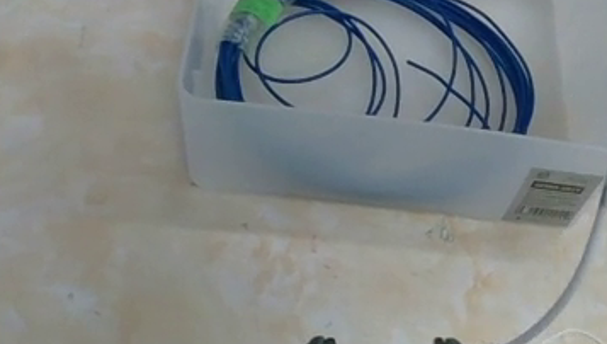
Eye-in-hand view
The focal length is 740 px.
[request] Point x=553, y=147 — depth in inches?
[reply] 10.5
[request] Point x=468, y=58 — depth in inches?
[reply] 13.9
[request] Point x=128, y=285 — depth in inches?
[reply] 11.3
